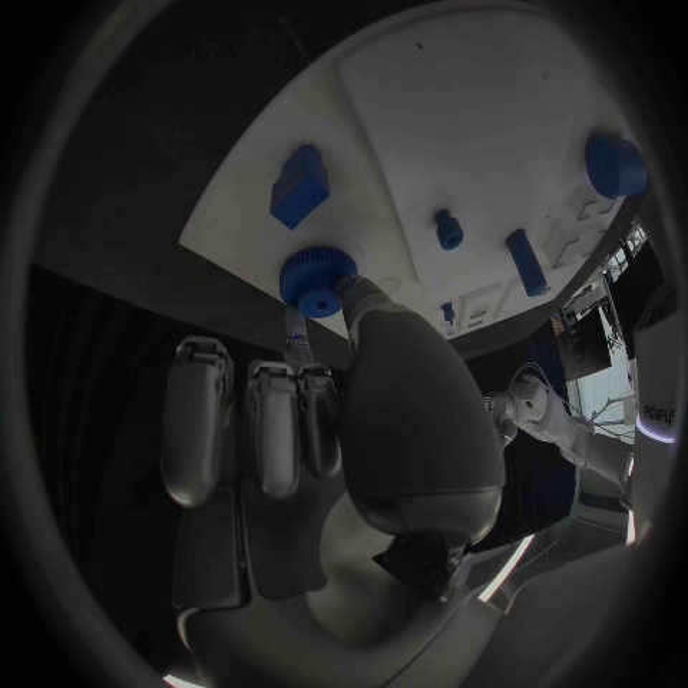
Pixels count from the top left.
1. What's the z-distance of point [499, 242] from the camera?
about 4 inches
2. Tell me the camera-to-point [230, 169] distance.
about 3 inches
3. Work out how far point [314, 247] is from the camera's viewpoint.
about 5 inches
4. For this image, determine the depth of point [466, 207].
about 3 inches
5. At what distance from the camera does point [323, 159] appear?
about 3 inches
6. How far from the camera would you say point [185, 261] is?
about 4 inches
